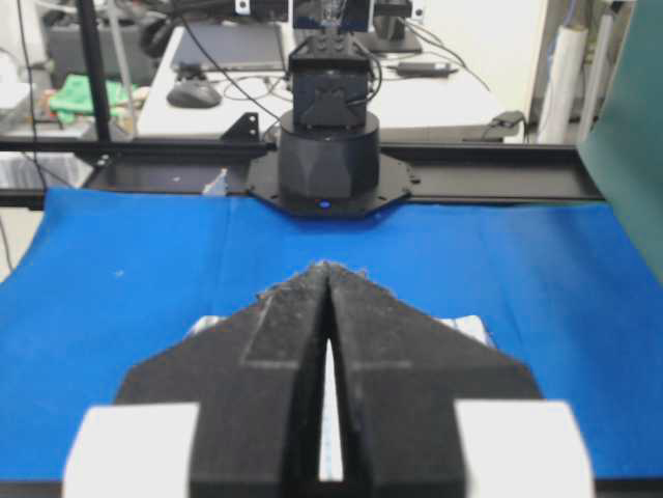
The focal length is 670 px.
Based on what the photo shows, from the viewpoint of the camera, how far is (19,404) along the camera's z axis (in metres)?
0.501

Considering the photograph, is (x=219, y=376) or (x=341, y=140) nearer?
(x=219, y=376)

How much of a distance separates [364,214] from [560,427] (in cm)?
68.4

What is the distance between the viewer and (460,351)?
0.311ft

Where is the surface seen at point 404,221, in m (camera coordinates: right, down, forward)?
(0.088, -0.042, 0.768)

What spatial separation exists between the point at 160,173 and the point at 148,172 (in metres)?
0.015

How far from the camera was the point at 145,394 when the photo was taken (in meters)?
0.080

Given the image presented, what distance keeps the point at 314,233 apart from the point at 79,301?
253mm

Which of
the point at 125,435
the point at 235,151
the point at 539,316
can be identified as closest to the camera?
the point at 125,435

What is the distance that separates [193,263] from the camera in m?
0.676

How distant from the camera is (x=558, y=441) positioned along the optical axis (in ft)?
0.259

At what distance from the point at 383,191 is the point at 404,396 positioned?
729 mm

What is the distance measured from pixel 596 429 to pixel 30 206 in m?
0.820

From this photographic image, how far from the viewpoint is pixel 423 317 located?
0.113 metres

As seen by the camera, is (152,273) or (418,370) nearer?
(418,370)

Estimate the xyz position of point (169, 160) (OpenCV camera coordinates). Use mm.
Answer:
(-210, -131, 896)

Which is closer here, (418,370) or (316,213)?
(418,370)

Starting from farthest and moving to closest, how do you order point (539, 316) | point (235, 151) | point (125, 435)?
point (235, 151) > point (539, 316) > point (125, 435)

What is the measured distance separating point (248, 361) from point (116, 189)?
77.0cm

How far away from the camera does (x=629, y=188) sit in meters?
0.767

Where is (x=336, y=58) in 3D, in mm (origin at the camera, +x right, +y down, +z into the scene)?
(9, -213, 716)

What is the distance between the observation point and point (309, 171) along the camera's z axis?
0.773m

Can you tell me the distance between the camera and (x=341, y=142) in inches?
29.52
